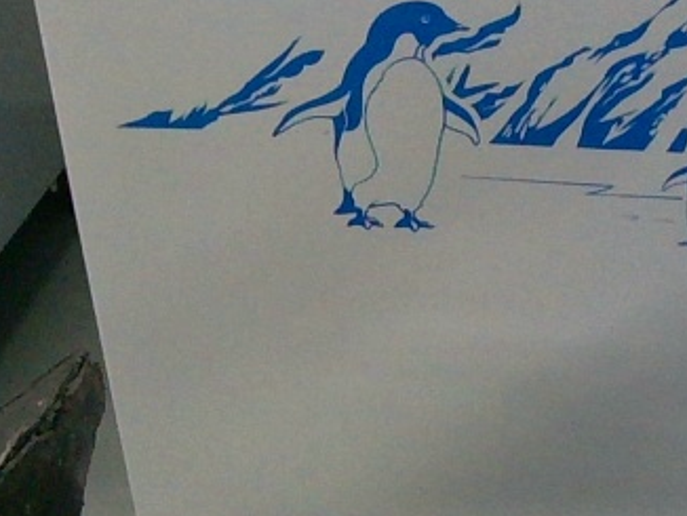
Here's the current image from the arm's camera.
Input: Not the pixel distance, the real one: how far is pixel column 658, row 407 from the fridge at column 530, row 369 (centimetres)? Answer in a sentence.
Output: It comes to 8.2 centimeters.
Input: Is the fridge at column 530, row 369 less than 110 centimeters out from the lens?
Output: yes
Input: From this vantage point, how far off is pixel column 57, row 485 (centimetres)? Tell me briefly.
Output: Roughly 9.0 centimeters from the viewpoint.
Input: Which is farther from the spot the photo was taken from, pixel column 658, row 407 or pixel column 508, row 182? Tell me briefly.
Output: Looks like pixel column 658, row 407.
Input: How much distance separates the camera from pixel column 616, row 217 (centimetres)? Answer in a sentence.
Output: Pixel column 616, row 217 sits about 44.0 centimeters away.
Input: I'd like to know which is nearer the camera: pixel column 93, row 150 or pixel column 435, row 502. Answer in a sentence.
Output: That's pixel column 93, row 150.
